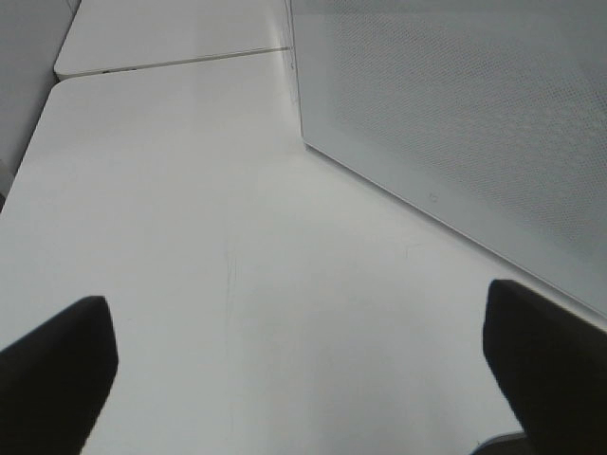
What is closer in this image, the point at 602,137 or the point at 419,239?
the point at 602,137

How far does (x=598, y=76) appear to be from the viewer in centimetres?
27.1

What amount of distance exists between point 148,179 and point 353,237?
0.252 metres

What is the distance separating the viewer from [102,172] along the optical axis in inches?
22.17

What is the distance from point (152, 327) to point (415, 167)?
0.279 metres

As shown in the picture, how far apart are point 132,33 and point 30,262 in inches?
18.28

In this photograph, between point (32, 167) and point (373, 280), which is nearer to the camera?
point (373, 280)

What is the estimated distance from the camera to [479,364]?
367 mm

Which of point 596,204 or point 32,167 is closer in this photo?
point 596,204

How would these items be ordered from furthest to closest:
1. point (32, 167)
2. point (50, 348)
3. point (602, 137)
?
1. point (32, 167)
2. point (602, 137)
3. point (50, 348)

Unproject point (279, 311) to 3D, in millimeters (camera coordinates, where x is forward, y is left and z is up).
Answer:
(414, 20, -92)

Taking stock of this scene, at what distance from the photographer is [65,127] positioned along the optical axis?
0.631 metres

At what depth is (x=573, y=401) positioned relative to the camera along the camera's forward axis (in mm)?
88

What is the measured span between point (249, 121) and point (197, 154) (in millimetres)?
82

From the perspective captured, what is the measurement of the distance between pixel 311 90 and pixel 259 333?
0.244m

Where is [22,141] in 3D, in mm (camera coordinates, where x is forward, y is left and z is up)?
(617, 365, 85)

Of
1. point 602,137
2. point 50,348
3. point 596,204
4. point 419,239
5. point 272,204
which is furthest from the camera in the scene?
point 272,204

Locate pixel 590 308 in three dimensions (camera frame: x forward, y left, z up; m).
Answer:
(0.390, -0.238, -0.084)

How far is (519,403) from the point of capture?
0.353ft

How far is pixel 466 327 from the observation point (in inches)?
15.28

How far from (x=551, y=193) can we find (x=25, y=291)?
471 mm

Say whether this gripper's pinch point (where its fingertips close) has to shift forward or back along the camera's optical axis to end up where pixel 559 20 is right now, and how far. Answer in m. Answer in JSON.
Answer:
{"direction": "forward", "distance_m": 0.148}

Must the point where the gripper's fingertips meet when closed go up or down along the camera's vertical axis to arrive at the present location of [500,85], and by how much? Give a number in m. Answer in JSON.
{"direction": "up", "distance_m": 0.114}

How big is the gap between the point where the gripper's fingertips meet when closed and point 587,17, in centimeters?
24.7

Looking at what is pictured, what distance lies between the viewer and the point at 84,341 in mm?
105

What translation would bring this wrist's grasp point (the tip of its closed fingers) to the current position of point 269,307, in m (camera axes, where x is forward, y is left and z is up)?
(0.297, 0.028, -0.058)

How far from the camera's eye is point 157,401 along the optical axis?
0.371 metres
